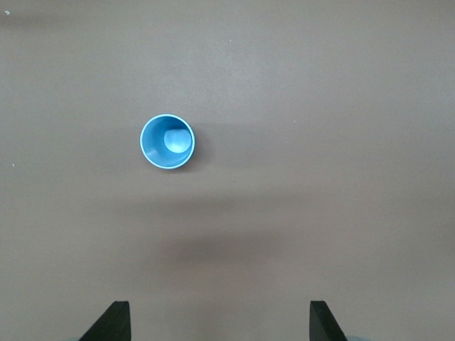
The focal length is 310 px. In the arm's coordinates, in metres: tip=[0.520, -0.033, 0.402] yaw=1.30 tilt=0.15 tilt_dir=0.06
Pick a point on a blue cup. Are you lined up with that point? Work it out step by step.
Blue cup: pixel (167, 138)
Where the gripper would land: (223, 175)
Gap right in the picture ≈ -0.096 m
Gap up in the picture ≈ 0.070 m
Picture right, in the arm's axes = (cos(yaw), sin(yaw)) = (cos(1.30), sin(1.30)) = (0.267, 0.964)
Picture up, in the arm's axes = (-sin(yaw), cos(yaw)) = (-0.964, 0.267)
Move = gap right · picture right + gap up · picture up = -0.096 · (0.267, 0.964) + 0.070 · (-0.964, 0.267) = (-0.093, -0.074) m
New position = tip + move = (0.520, -0.033) + (-0.093, -0.074) = (0.427, -0.107) m
Distance to move = √((-0.093)² + (-0.074)²) = 0.119 m
Lined up (within 0.02 m)? 0.119 ≥ 0.02, so no
